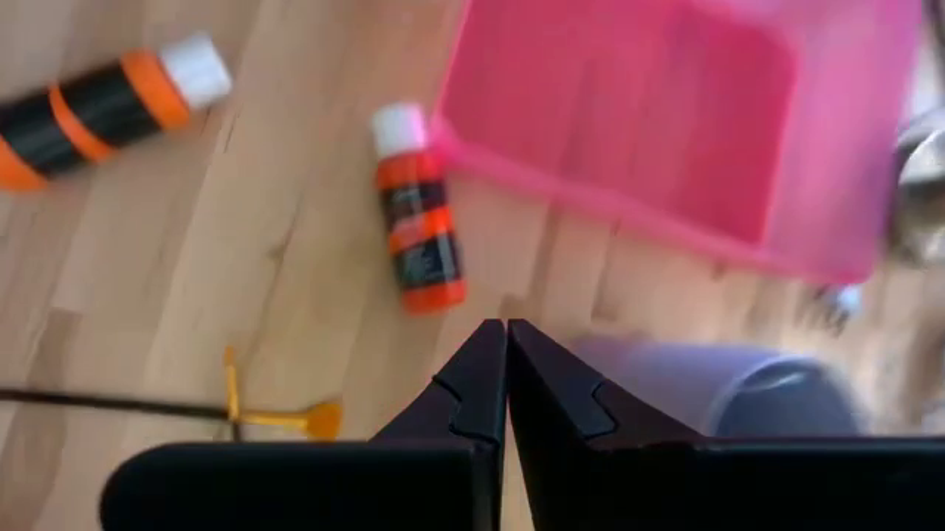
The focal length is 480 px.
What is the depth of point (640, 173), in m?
0.30
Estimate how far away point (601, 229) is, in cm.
28.9
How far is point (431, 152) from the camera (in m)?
0.23
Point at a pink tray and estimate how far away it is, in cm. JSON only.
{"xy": [687, 115], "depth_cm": 30.8}
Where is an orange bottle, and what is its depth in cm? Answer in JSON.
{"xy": [418, 216], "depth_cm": 22.6}
